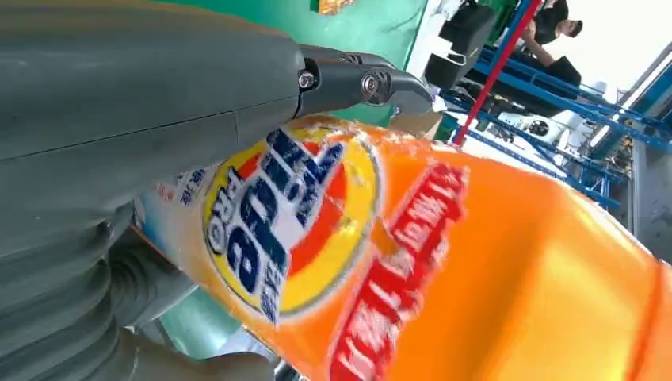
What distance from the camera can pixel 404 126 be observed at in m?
1.039

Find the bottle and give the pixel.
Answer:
(443, 269)
